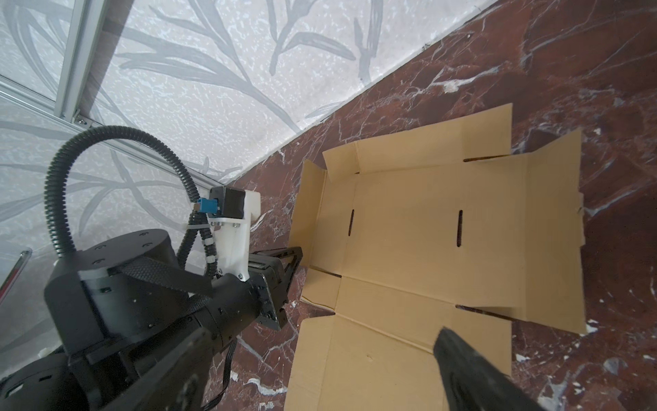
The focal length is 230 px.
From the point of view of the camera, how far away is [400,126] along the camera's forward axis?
36.9 cm

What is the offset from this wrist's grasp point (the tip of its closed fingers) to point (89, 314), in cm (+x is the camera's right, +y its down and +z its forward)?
(-14.8, 1.4, 5.5)

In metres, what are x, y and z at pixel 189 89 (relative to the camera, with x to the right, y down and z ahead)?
(-0.290, -0.245, 0.514)

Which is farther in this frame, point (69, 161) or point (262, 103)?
point (262, 103)

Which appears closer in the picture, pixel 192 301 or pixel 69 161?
pixel 69 161

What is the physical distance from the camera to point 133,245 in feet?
0.562

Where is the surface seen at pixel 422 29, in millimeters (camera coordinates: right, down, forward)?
(176, -285, 399)

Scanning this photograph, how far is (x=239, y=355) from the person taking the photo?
431 millimetres

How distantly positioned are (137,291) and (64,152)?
0.093 m

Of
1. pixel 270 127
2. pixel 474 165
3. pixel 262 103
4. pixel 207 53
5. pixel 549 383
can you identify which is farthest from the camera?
pixel 270 127

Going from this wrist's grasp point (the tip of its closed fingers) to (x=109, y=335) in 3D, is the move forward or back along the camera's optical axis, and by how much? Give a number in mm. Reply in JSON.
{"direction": "forward", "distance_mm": 64}

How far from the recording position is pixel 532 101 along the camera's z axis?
0.849 ft

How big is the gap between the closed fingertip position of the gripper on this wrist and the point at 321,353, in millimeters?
266

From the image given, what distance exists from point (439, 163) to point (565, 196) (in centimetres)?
12.8

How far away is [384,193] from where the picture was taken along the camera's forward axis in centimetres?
34.4

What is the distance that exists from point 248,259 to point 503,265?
263mm

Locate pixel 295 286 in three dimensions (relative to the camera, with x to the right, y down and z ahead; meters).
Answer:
(-0.042, 0.128, 0.398)

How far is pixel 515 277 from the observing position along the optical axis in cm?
21.7

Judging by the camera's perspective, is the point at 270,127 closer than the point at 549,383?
No

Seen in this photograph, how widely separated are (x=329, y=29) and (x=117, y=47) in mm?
400

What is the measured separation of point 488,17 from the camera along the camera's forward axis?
33.2cm

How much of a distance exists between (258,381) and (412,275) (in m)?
0.302

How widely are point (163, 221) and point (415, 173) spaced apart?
69.5 centimetres

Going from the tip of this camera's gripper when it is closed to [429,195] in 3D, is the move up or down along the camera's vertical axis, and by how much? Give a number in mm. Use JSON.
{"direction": "up", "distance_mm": 64}

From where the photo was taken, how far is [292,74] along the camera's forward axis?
0.477m

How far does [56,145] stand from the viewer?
54.7cm

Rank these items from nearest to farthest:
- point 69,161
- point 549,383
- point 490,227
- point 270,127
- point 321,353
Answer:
point 69,161, point 549,383, point 490,227, point 321,353, point 270,127
